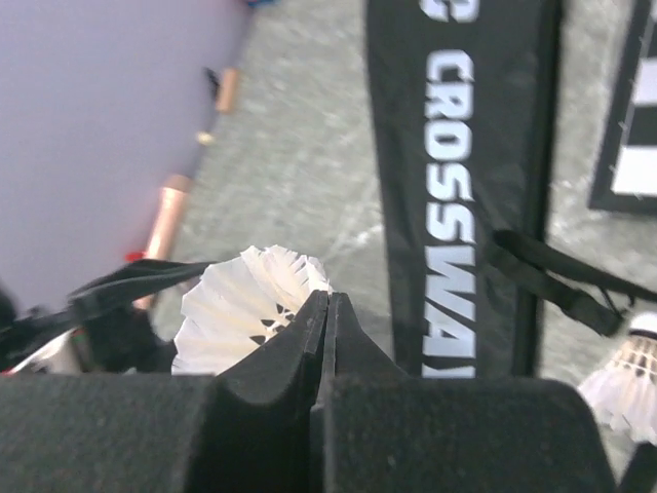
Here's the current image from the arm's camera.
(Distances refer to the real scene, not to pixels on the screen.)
The distance of point (641, 230) from point (68, 325) is about 47 cm.
The z-distance from the camera to point (85, 366) is 36 cm.
Between point (615, 377) and point (437, 285), the more distant from the lens is point (437, 285).
